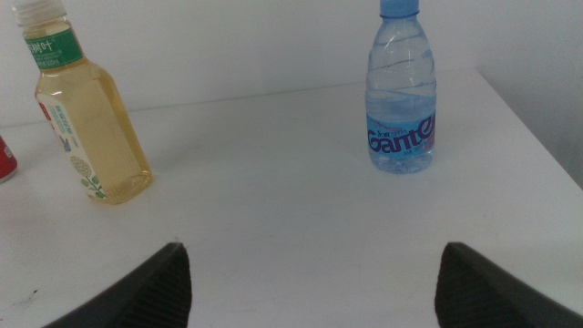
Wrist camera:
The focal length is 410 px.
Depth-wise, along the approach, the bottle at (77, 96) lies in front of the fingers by 27.0 centimetres.
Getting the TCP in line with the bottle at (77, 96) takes 20.0 centimetres left and 0.2 centimetres up.
